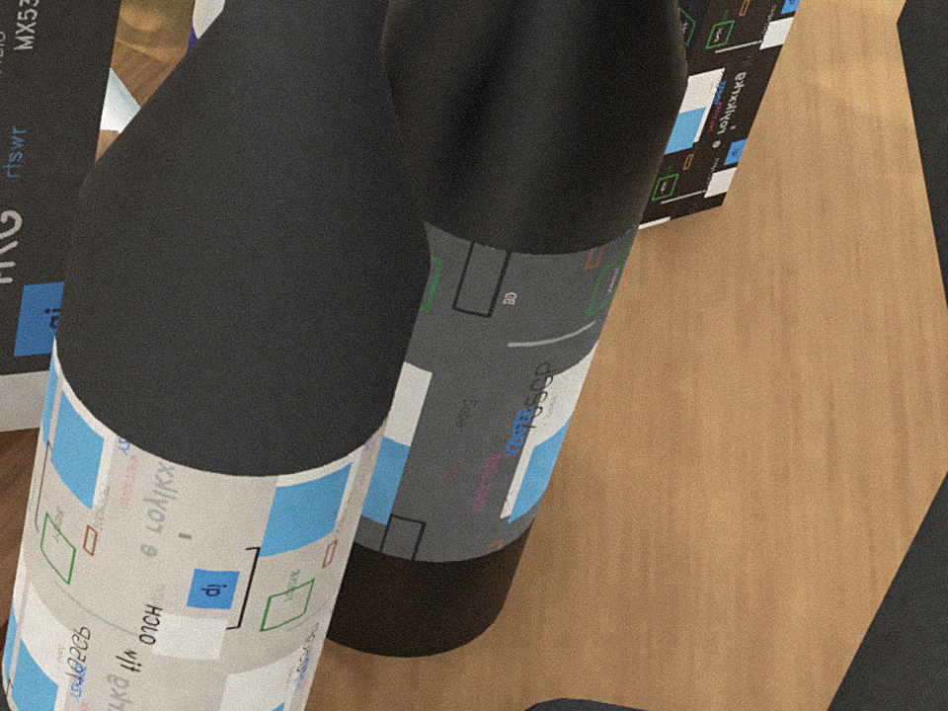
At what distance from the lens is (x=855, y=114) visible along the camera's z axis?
0.95 metres

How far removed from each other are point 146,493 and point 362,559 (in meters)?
0.15

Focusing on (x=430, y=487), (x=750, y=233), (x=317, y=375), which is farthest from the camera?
(x=750, y=233)

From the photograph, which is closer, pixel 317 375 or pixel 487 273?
pixel 317 375

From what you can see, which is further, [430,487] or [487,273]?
[430,487]

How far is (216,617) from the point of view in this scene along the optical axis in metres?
0.54

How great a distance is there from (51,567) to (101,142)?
0.813 ft

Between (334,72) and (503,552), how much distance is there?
23.3 centimetres

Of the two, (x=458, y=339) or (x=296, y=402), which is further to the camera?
(x=458, y=339)

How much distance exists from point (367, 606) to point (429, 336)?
0.10 m

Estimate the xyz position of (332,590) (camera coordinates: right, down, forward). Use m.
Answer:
(-0.033, 0.054, 0.566)

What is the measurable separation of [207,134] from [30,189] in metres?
0.17

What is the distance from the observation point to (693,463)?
0.78 metres

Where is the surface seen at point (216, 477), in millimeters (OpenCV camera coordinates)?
(-54, 26, 512)

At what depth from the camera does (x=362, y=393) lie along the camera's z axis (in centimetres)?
51.2

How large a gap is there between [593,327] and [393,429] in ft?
0.19

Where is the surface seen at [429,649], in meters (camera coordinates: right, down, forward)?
(-0.013, 0.083, 0.689)

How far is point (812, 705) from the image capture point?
0.71 m

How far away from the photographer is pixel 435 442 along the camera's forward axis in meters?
0.63

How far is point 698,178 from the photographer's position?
86.5 cm

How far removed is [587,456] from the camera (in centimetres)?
76.9

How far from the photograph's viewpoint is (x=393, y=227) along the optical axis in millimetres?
498

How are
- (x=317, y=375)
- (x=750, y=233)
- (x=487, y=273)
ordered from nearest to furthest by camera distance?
1. (x=317, y=375)
2. (x=487, y=273)
3. (x=750, y=233)
